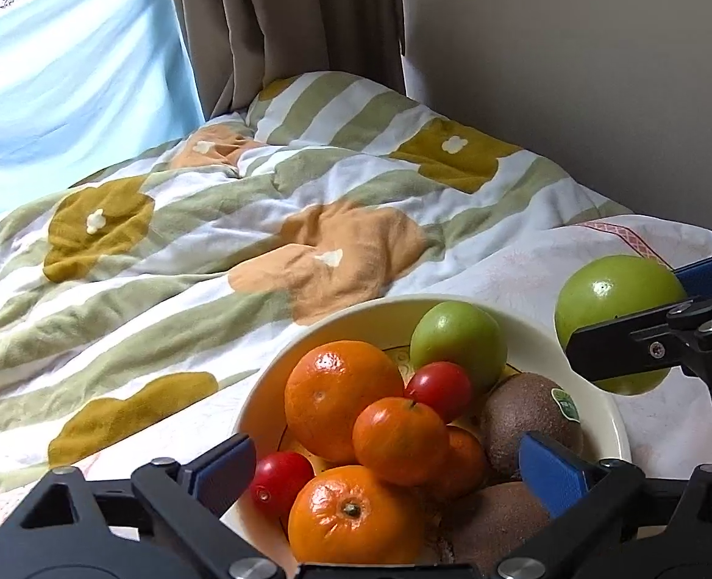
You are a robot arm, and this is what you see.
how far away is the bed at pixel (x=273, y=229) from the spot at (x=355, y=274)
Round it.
18 centimetres.
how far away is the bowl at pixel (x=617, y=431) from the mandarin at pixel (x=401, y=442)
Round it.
11 centimetres.
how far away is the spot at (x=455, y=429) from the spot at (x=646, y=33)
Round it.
84 centimetres.
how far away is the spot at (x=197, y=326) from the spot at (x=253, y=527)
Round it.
41 centimetres.
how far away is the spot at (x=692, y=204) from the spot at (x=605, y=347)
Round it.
82 centimetres.
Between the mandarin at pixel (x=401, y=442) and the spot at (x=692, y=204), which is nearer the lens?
The mandarin at pixel (x=401, y=442).
